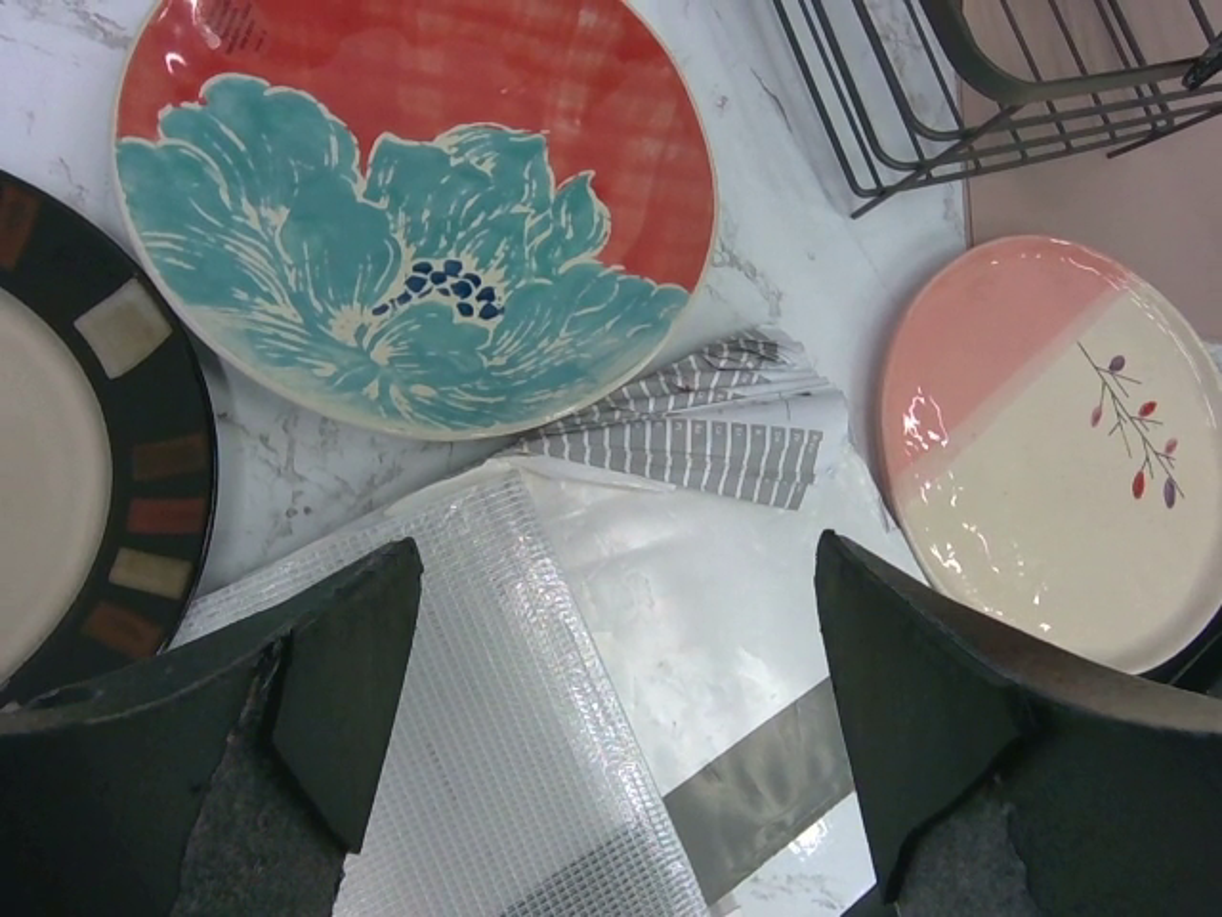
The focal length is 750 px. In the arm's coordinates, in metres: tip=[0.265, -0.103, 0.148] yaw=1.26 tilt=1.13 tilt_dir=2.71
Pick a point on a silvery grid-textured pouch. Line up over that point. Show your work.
Silvery grid-textured pouch: pixel (556, 669)
Going straight down, the gripper lands at: (535, 593)
Gap right in the image: about 0.009 m
Gap up in the image: about -0.027 m
Image right, in the arm's axes = (cos(yaw), sin(yaw)) = (cos(1.26), sin(1.26)) = (0.306, 0.952)
Image up, in the arm's axes = (-sin(yaw), cos(yaw)) = (-0.952, 0.306)
Move = gap right * image right + gap up * image up = 0.009 * (0.306, 0.952) + (-0.027) * (-0.952, 0.306) = (0.028, 0.000) m
New position = tip + move = (0.265, -0.103) + (0.028, 0.000) = (0.293, -0.103) m
Length of the move = sqrt(0.028^2 + 0.000^2) = 0.028 m
Lined up already (within 0.02 m)? 0.028 >= 0.02, so no
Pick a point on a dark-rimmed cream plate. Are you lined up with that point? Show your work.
Dark-rimmed cream plate: pixel (117, 480)
Going straight down, the gripper lands at: (535, 593)
Gap right in the image: about -0.136 m
Gap up in the image: about 0.033 m
Image right, in the arm's axes = (cos(yaw), sin(yaw)) = (cos(1.26), sin(1.26)) = (0.306, 0.952)
Image up, in the arm's axes = (-sin(yaw), cos(yaw)) = (-0.952, 0.306)
Move = gap right * image right + gap up * image up = -0.136 * (0.306, 0.952) + 0.033 * (-0.952, 0.306) = (-0.073, -0.119) m
New position = tip + move = (0.265, -0.103) + (-0.073, -0.119) = (0.192, -0.222) m
Length of the move = sqrt((-0.073)^2 + (-0.119)^2) = 0.140 m
Lined up (within 0.02 m)? 0.140 >= 0.02, so no
